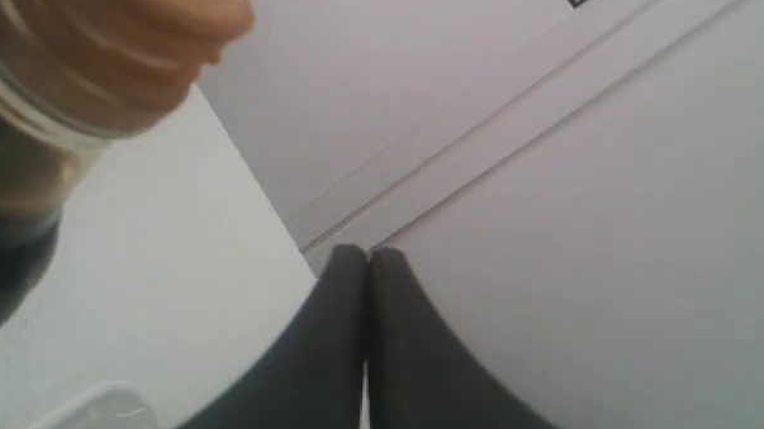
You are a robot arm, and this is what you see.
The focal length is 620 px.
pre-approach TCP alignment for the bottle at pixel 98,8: Left: 43 millimeters, then up: 55 millimeters.
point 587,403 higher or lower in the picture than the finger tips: Lower.
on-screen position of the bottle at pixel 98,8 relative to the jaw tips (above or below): Above.
